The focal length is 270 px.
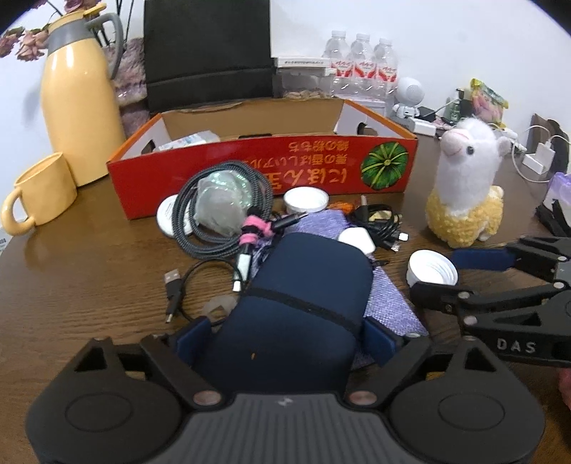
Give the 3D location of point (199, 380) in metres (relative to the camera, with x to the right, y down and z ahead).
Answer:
(-0.025, 0.035, 0.068)

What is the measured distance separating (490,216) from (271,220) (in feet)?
0.68

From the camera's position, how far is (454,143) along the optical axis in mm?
157

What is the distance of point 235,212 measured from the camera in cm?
20.0

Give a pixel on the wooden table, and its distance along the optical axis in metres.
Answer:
(90, 278), 0.193 metres

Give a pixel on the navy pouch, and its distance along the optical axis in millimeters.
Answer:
[299, 304], 136 millimeters

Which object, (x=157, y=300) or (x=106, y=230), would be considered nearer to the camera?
(x=157, y=300)

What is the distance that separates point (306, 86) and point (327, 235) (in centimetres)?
40.1

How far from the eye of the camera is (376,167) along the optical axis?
0.26 meters

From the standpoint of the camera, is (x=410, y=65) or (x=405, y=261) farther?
(x=410, y=65)

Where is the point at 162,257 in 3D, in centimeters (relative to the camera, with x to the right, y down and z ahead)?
(-10.7, -0.1, 21.3)

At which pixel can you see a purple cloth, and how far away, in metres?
(388, 304), 0.171 metres

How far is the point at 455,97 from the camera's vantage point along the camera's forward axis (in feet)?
1.86

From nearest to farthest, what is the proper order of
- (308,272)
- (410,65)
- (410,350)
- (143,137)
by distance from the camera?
(410,350), (308,272), (143,137), (410,65)

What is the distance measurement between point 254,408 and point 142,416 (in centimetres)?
2.7

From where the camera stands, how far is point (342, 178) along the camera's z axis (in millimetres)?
268

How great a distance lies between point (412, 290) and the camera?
17.2 cm

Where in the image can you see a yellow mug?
(39, 192)

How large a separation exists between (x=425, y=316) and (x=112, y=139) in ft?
1.60

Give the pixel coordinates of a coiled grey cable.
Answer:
(183, 224)

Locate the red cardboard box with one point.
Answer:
[263,167]

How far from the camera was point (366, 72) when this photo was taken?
0.49 metres

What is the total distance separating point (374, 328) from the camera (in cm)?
12.6
